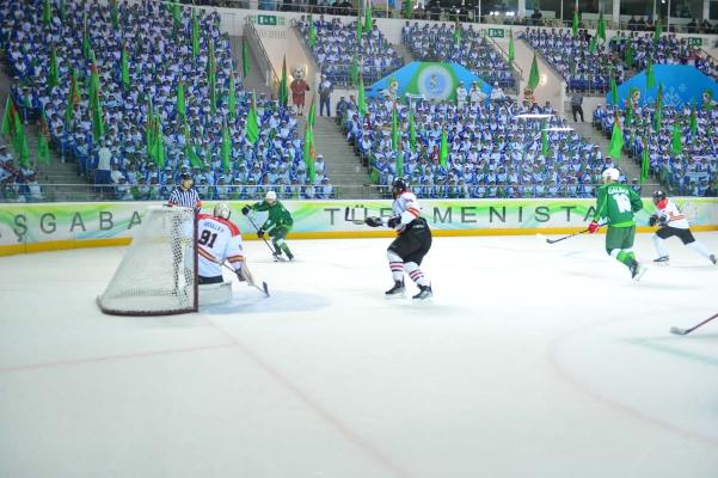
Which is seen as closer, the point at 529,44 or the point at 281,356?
the point at 281,356

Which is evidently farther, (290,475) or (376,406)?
(376,406)

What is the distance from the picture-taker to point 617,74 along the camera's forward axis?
2825 cm

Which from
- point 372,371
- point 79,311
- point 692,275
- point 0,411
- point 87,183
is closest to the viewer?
point 0,411

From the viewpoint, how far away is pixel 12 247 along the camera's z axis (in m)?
12.8

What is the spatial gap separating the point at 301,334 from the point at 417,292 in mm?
2855

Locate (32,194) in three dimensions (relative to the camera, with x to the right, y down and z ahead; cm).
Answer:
(-615, -84, 1335)

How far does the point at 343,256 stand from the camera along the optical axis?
42.8 feet

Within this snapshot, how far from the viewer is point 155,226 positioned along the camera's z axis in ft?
24.0

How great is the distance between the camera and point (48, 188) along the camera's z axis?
45.8 feet

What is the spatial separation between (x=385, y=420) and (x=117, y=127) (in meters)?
14.3

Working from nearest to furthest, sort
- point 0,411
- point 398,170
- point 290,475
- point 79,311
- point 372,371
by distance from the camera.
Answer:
point 290,475
point 0,411
point 372,371
point 79,311
point 398,170

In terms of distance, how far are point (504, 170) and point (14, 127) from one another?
477 inches

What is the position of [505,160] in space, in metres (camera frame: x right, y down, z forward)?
(4.17, -2.22, 20.11)

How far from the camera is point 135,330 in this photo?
6.15m

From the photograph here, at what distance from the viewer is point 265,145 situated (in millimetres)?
18078

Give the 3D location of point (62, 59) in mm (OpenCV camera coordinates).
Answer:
(-7632, -4632, 18250)

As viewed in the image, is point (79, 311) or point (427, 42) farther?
point (427, 42)

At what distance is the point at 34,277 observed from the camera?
9.64 m

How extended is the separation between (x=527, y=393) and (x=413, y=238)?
11.9 feet

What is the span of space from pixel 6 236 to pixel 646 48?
26697mm

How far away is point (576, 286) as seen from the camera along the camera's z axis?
358 inches

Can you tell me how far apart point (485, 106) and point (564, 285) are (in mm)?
15024
